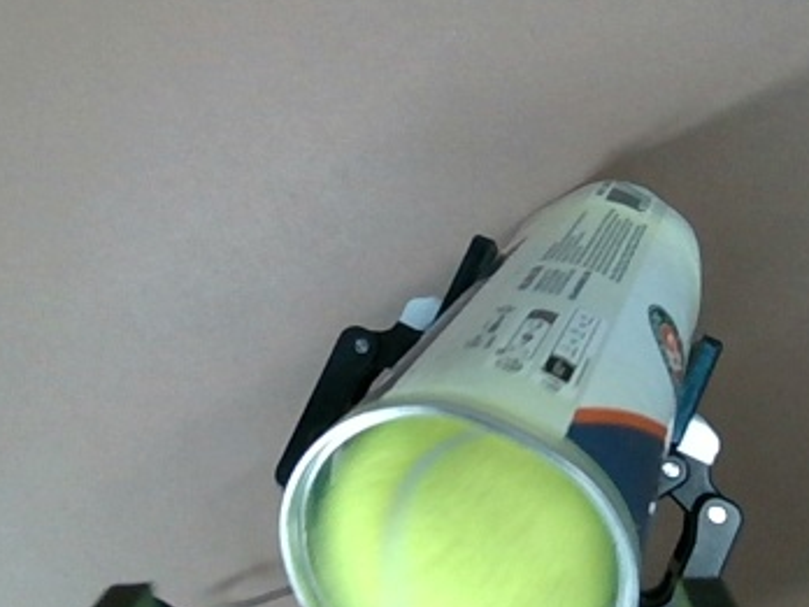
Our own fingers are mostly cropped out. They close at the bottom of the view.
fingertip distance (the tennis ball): 1.5 cm
